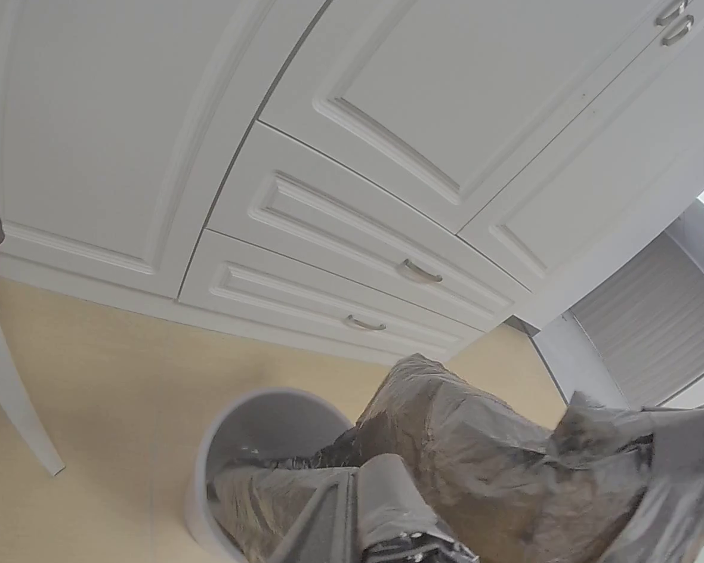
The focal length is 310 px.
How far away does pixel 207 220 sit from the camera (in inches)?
17.57

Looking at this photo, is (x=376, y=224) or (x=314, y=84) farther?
(x=376, y=224)

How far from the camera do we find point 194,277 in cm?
51.3

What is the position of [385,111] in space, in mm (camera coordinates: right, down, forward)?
(43, -227, 388)

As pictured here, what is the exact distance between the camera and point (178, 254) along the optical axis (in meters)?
0.47

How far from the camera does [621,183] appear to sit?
0.55 meters

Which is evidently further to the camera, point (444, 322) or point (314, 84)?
point (444, 322)

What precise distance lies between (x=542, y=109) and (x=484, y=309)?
0.51 m

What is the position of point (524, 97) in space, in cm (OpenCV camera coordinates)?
(25.3, -28.1, 39.5)

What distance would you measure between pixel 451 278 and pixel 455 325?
0.21 meters

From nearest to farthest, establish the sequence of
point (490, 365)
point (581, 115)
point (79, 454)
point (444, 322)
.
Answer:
point (79, 454)
point (581, 115)
point (444, 322)
point (490, 365)

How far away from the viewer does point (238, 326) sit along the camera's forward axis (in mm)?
637

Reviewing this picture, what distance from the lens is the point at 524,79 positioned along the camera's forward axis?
1.232ft

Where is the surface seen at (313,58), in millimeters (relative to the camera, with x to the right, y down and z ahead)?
(-44, -262, 323)

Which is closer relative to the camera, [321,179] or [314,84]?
[314,84]

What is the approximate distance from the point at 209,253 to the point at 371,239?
0.899 feet

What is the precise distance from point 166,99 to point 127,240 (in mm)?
231

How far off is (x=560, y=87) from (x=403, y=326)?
23.45 inches

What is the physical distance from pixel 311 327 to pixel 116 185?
0.47 meters

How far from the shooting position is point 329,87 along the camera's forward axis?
35.3cm

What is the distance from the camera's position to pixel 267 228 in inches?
18.82

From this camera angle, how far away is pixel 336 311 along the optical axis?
66.3 centimetres

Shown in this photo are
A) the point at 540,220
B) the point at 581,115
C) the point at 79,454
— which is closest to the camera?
the point at 79,454
